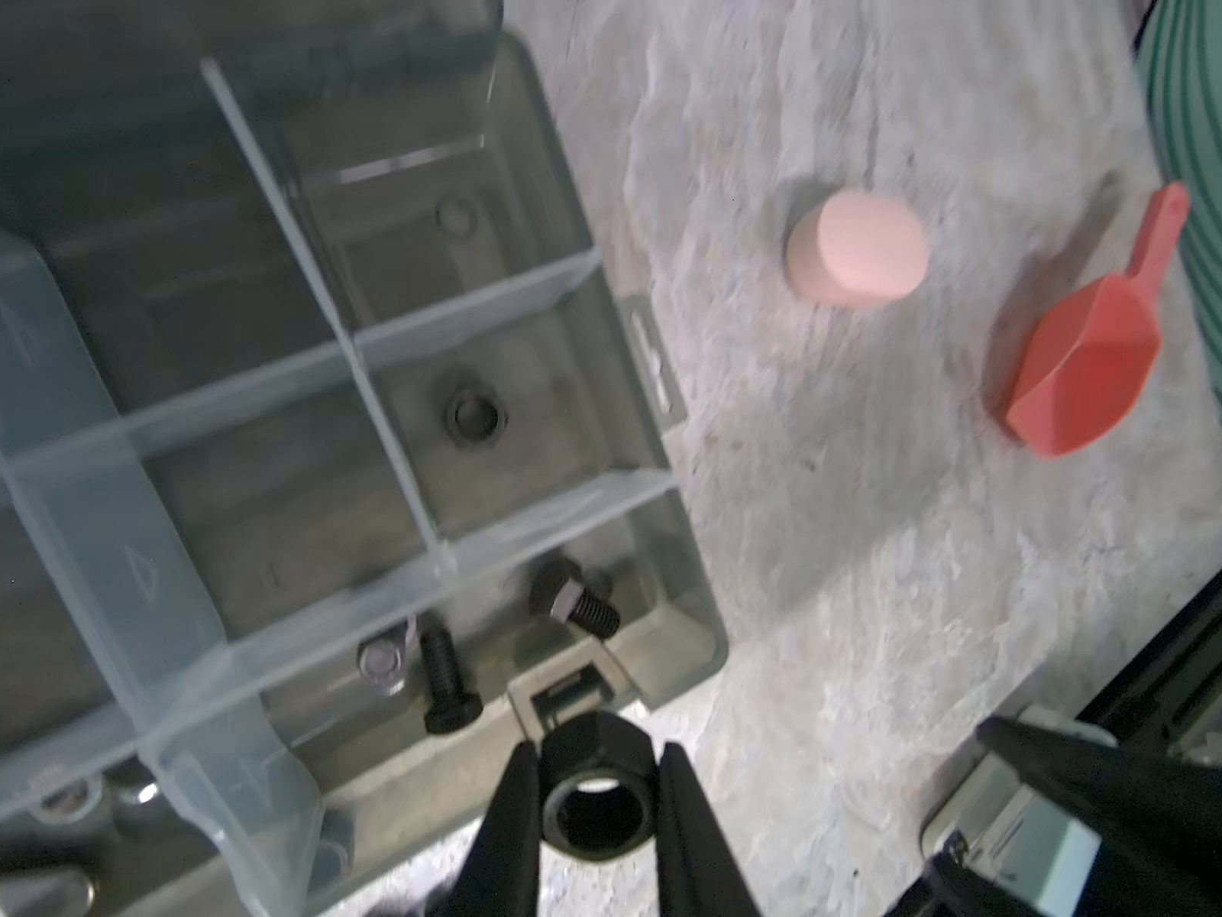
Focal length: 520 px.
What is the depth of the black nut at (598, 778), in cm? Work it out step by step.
True size ≈ 2.5 cm
Opposite edges: (598, 711), (598, 860)
Apparent size = 860 - 711 = 149 px
Distance from the camera = focal length * true size / apparent size = 520 * 2.5 / 149 = 8.7 cm
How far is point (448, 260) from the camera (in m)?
0.19
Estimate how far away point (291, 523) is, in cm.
17.5
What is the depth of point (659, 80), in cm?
21.1
